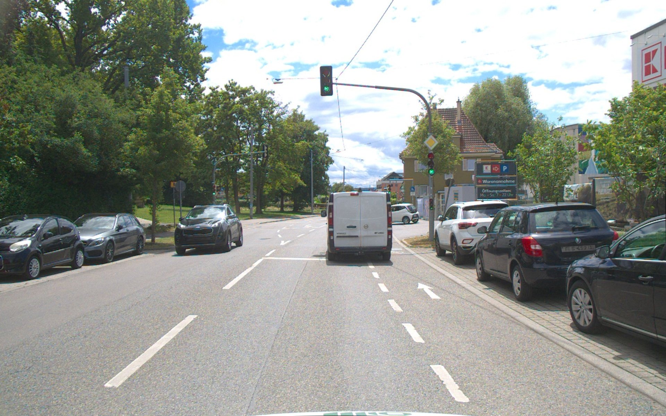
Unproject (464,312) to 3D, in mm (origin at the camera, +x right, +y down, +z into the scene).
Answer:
(1852, 1517, 8246)

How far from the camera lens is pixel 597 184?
2641cm

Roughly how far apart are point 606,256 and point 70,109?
2153cm

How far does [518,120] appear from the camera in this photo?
73.7 metres

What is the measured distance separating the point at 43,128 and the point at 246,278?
14299 mm

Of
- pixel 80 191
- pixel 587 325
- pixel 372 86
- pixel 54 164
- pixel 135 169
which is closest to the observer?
pixel 587 325

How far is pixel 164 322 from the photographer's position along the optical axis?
7.26 meters

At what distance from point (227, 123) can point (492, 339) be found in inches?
2629

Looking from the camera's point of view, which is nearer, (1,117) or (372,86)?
(1,117)

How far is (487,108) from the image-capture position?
7348 cm

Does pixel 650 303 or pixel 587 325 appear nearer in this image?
pixel 650 303

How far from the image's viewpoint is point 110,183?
25169mm

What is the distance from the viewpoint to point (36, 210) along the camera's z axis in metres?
20.9

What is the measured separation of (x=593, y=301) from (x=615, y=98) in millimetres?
22781

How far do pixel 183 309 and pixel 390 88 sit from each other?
14.5 m

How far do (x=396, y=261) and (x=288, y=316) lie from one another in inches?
335

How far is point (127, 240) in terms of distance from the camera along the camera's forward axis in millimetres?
18680

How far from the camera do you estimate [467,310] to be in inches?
332

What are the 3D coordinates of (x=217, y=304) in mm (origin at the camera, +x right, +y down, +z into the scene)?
(-1889, 1488, 8737)

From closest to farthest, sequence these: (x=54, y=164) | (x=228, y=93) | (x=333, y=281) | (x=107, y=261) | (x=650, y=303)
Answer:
(x=650, y=303) < (x=333, y=281) < (x=107, y=261) < (x=54, y=164) < (x=228, y=93)

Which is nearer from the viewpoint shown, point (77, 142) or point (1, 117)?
point (1, 117)

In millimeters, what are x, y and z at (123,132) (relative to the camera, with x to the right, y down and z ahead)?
(-9313, -2983, 24226)

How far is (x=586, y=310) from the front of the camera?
6.85 m
